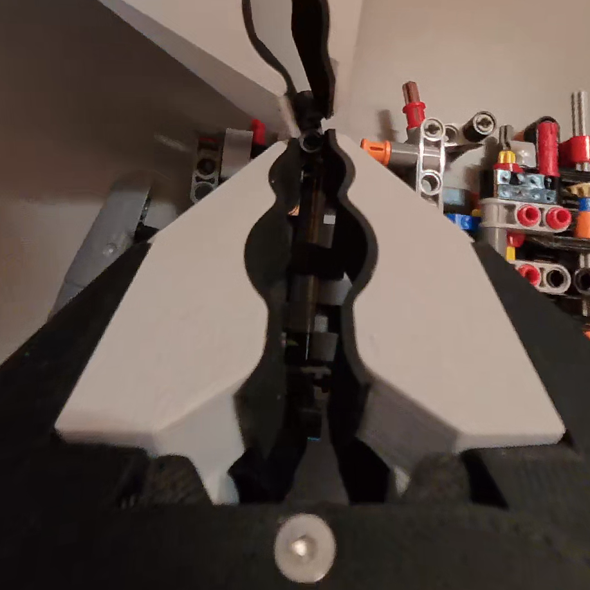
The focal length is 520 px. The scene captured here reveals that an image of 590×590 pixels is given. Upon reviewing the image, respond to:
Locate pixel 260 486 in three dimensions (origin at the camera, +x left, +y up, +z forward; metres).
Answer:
(0.009, -0.050, 0.159)

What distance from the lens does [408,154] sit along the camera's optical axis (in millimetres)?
142

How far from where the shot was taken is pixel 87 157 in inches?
6.38

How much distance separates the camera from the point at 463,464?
0.066 m

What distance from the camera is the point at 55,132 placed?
16.1cm

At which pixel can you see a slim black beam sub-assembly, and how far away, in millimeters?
(311, 275), 148 millimeters

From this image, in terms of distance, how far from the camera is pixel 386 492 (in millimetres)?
165

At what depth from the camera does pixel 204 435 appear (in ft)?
0.237

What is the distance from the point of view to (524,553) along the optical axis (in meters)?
0.055

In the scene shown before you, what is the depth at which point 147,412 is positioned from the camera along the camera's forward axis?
0.071 meters

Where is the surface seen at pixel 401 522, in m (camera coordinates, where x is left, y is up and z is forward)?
(-0.011, -0.021, 0.057)
